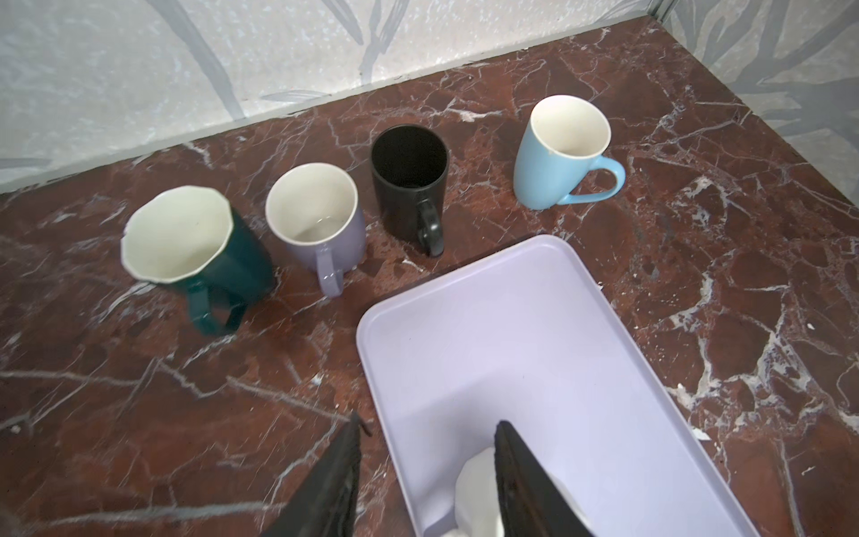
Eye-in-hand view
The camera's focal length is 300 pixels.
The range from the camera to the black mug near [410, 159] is 34.6 cm.
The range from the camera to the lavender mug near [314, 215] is 35.2 cm.
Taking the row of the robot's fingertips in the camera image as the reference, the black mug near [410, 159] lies above it.
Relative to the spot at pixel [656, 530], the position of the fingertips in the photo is higher.
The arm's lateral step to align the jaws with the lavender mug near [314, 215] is 13.2 cm left.
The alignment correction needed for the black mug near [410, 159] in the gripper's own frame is 2.0 cm left and 3.5 cm up.
